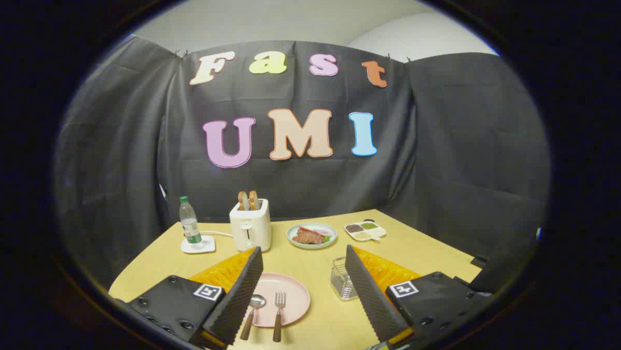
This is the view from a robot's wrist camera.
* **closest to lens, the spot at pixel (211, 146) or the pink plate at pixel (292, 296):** the pink plate at pixel (292, 296)
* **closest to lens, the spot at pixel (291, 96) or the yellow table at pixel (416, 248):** the yellow table at pixel (416, 248)
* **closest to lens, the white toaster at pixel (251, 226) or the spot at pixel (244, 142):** the white toaster at pixel (251, 226)
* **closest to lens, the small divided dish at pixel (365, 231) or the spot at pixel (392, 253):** the spot at pixel (392, 253)
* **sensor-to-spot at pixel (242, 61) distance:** 77.9cm
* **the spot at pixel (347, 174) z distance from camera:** 97.0cm
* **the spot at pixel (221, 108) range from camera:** 79.7cm
